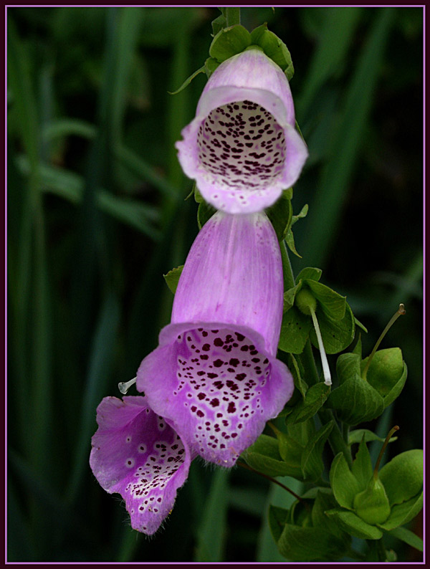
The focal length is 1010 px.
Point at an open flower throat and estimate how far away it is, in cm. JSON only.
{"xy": [219, 388], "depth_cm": 17.9}
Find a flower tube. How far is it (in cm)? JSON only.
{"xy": [223, 340], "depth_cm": 18.5}
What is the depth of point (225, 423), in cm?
17.3
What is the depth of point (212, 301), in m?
0.176
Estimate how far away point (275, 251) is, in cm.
17.9
